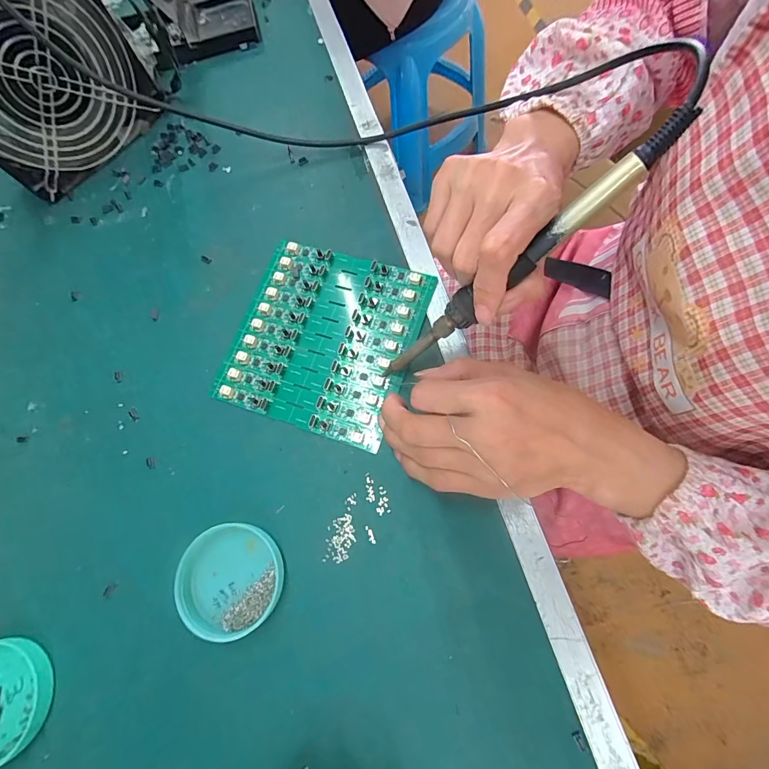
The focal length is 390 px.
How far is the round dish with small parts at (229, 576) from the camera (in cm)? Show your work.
Opposite edges: (228, 523), (228, 642)
Real size ≈ 7.6 cm
Size in pixels = 642 - 523 = 119 px
Depth = focal length · real size / size in pixels = 390 · 7.6 / 119 = 24.9 cm
